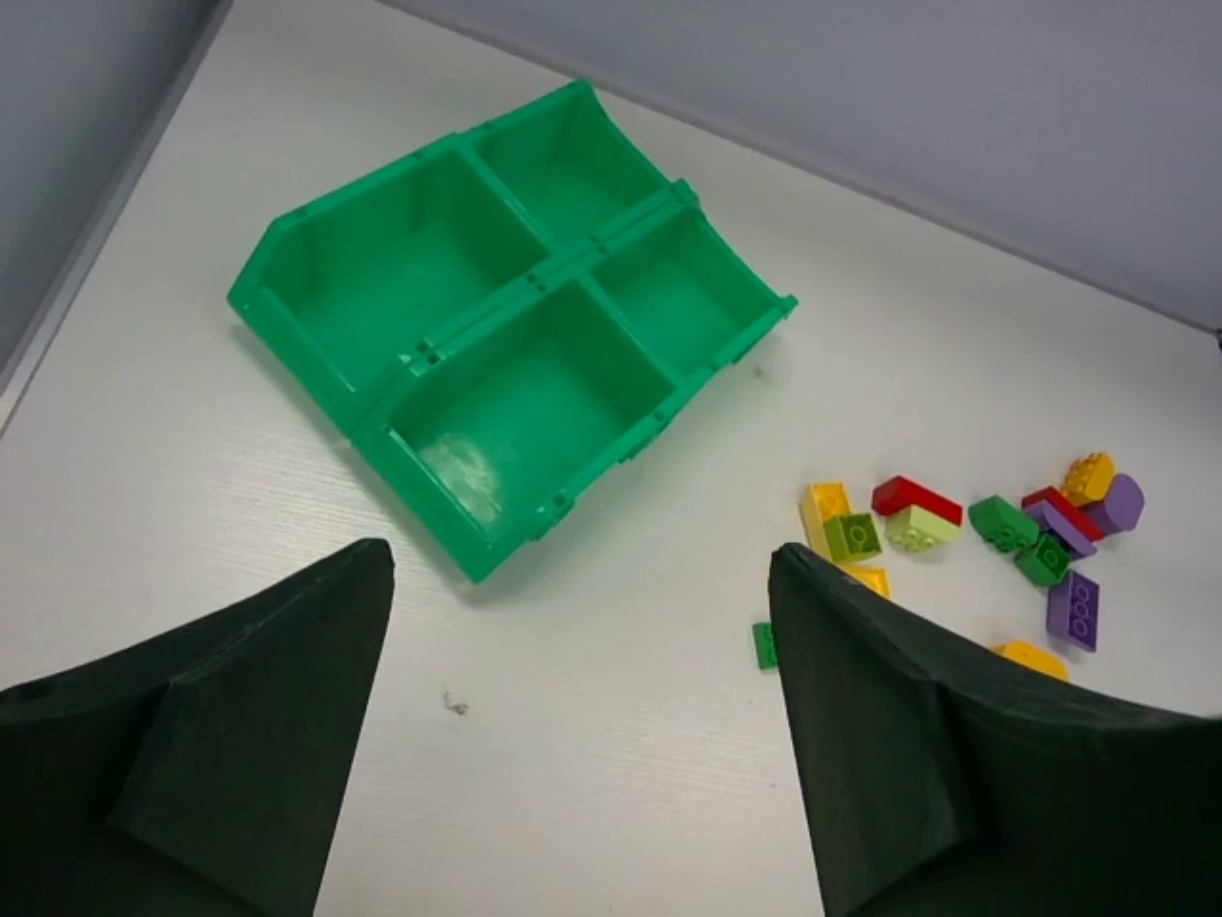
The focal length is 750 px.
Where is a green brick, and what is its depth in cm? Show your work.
Position in the image: (999, 520)
Edge pixels: (976, 505), (1029, 546)
Size in the image = √((1029 - 976)² + (546 - 505)²) = 67 px
True size ≈ 5.2 cm
Depth = focal length · true size / size in the image = 750 · 5.2 / 67 = 58.2 cm
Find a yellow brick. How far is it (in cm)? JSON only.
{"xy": [1089, 478], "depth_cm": 66.5}
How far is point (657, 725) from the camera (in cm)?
48.2
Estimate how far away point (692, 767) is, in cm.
47.9
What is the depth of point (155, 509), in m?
0.43
